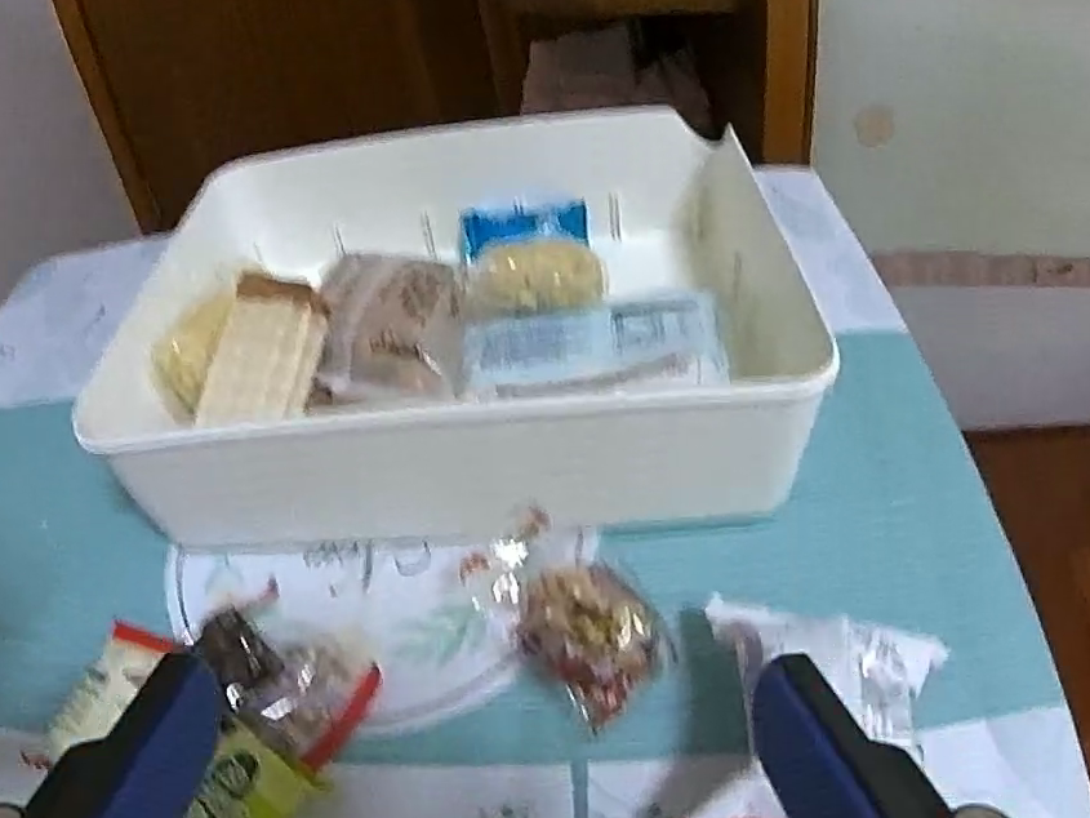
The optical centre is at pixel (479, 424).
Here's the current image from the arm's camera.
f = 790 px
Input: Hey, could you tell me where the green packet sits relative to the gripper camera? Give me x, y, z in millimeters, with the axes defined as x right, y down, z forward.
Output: (-88, 128, 253)
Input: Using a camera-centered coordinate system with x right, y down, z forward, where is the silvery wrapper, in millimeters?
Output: (120, 71, 214)
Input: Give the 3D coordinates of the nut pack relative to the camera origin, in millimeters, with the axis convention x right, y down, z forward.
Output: (39, 67, 273)
